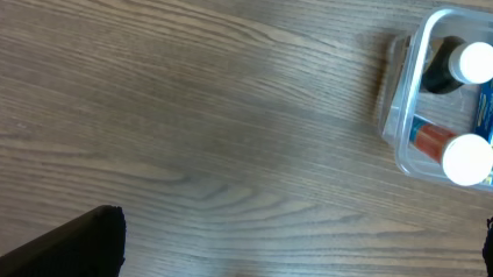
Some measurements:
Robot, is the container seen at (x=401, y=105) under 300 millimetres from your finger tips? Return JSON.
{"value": true}
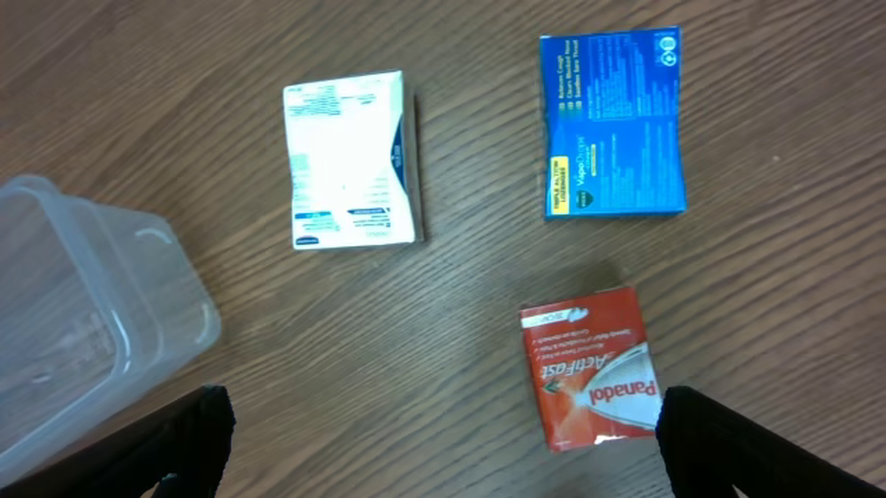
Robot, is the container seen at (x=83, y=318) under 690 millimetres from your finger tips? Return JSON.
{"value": true}
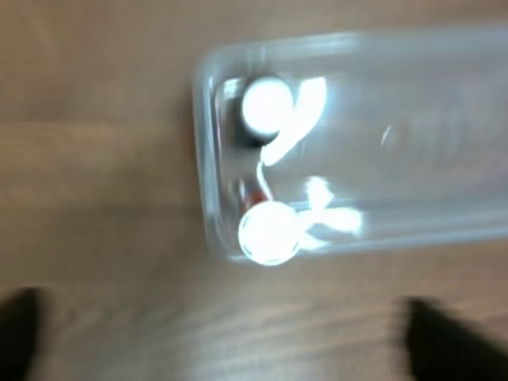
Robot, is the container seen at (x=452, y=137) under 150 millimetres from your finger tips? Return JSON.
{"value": false}
